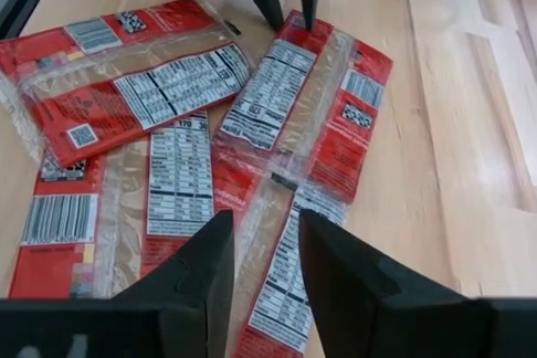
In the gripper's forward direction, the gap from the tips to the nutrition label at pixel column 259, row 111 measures 15.4 cm.
